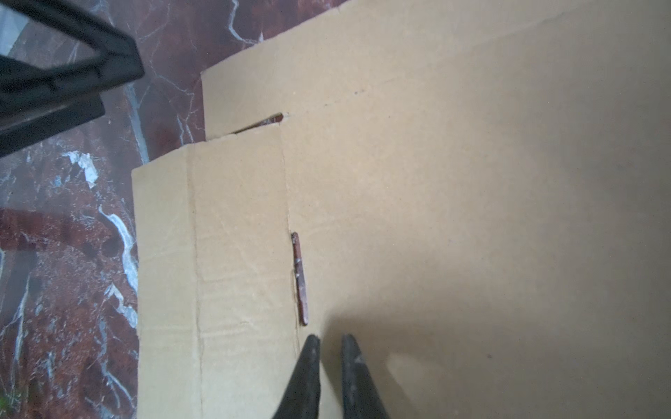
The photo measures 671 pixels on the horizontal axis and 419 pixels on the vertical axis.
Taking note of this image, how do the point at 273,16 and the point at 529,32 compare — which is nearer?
the point at 529,32

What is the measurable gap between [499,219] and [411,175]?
0.035 metres

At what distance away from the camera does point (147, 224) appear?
145 mm

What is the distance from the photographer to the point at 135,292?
0.143 metres

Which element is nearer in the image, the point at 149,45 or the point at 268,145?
the point at 268,145

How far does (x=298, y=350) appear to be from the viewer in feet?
0.338

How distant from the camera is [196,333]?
12.0 centimetres

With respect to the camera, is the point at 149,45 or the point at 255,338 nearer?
the point at 255,338

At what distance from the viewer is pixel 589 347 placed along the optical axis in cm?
7.4

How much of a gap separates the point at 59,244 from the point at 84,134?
3.18 inches

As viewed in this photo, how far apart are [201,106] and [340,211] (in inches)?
4.44

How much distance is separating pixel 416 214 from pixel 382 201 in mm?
14

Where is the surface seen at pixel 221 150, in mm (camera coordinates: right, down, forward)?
(-60, -32, 134)

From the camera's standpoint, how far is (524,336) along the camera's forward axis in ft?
0.261

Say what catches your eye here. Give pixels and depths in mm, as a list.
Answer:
- paper box [435, 182]: 95 mm

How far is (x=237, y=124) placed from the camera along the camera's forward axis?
0.135 meters

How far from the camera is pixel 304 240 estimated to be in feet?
0.360

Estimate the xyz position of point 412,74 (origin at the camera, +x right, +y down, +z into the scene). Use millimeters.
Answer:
(38, -57, 105)
